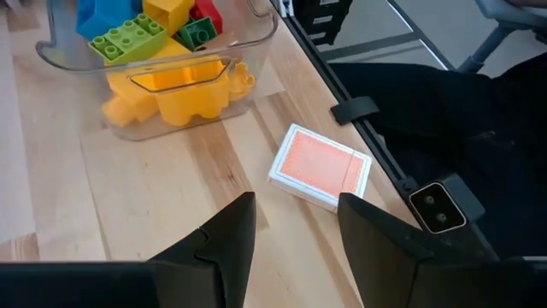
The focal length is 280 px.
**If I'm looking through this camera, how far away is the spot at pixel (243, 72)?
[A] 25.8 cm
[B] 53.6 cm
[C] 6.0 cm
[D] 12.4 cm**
[A]

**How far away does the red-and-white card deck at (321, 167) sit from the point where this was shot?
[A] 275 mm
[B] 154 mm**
[A]

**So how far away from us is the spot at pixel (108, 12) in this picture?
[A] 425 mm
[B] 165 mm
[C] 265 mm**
[C]

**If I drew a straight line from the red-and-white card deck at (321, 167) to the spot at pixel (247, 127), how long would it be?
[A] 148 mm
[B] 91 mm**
[B]

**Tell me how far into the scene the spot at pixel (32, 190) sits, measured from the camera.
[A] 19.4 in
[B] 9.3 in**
[B]

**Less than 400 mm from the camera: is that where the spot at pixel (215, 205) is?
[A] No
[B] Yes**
[B]

